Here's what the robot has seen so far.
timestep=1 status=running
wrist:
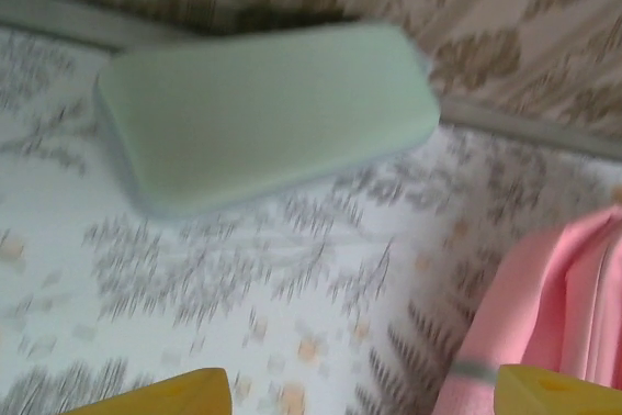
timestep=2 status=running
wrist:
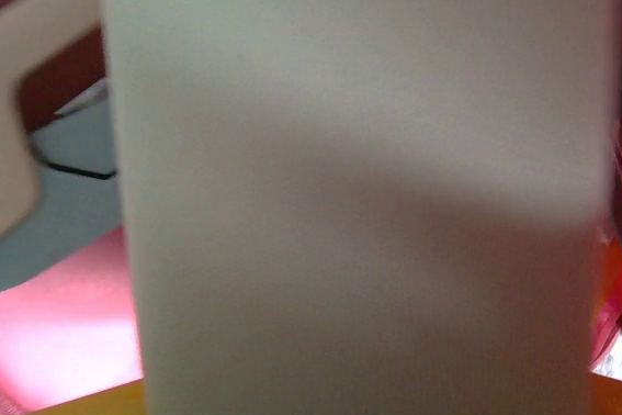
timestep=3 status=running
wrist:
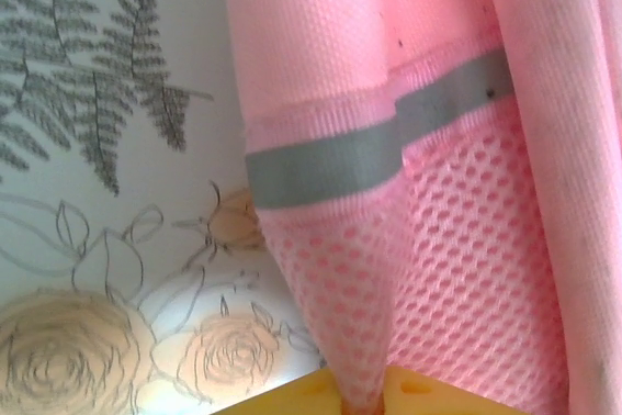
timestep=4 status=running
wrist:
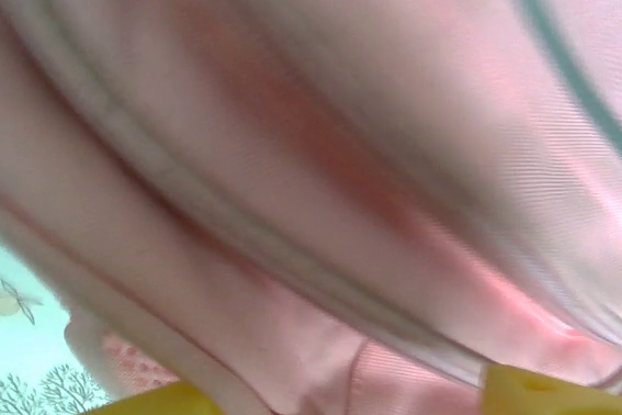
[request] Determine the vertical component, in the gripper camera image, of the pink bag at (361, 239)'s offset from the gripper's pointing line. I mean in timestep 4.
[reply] 1.1 inches up
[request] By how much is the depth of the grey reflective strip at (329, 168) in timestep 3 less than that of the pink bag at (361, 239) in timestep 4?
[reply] 0.8 inches
